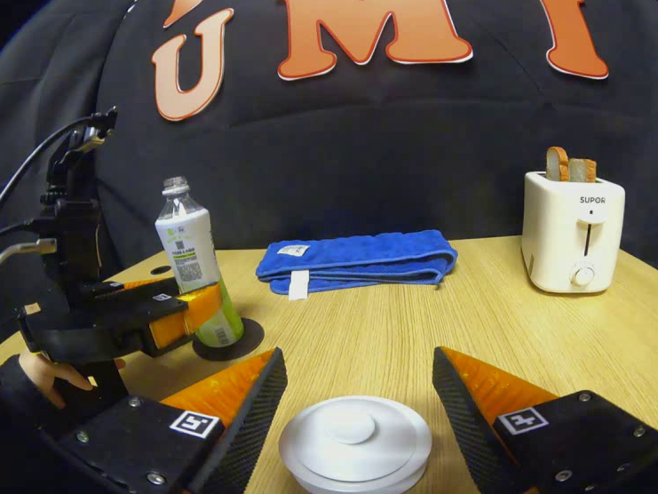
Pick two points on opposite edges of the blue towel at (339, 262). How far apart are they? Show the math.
Real span ≈ 35.2 cm
Endpoints: (256, 268), (457, 255)
Span in pixels = sqrt((457 - 256)^2 + (268 - 255)^2) = 201 px
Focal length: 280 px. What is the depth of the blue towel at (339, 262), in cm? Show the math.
Depth = focal length * real span / span in pixels = 280 * 35.2 / 201 = 49.0 cm
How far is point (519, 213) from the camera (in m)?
0.518
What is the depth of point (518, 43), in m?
0.357
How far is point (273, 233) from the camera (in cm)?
64.1
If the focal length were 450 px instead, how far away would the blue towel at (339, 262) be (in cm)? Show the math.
Depth = focal length * real span / span in pixels = 450 * 35.2 / 201 = 78.8 cm
